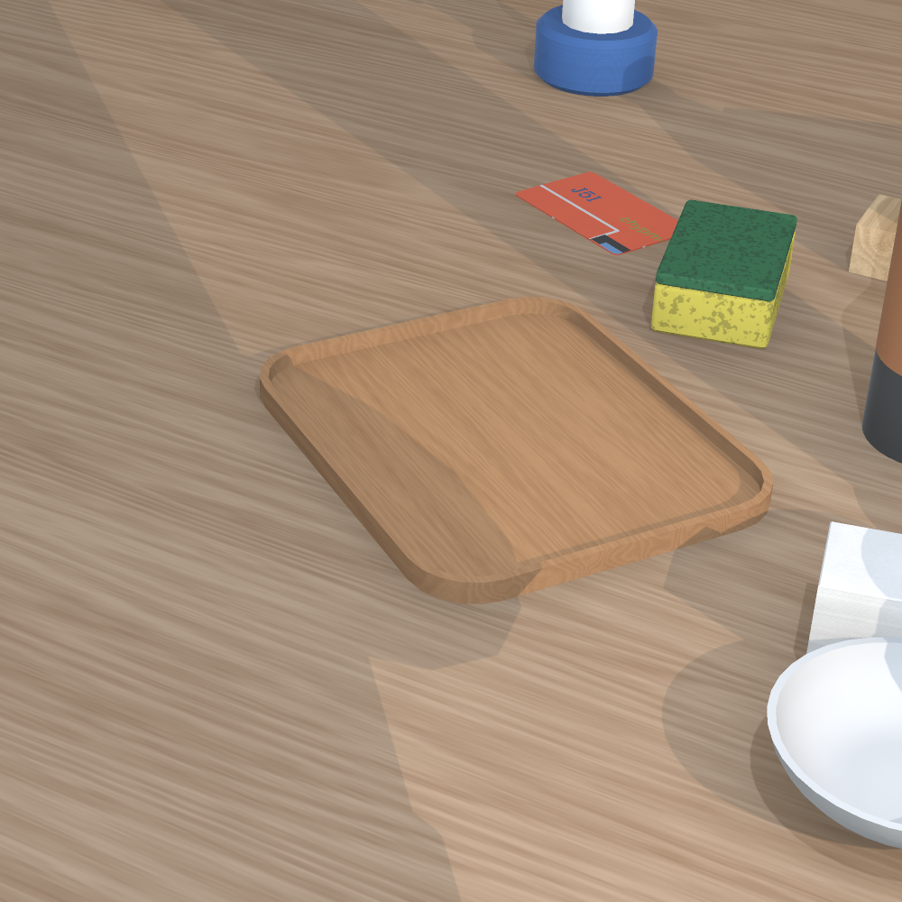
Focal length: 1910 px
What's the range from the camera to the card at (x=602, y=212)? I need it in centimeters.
It's roughly 101.0 centimetres from the lens.
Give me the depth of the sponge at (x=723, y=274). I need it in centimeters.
88.7 centimetres.
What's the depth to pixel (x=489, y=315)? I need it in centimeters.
Close to 90.0 centimetres.
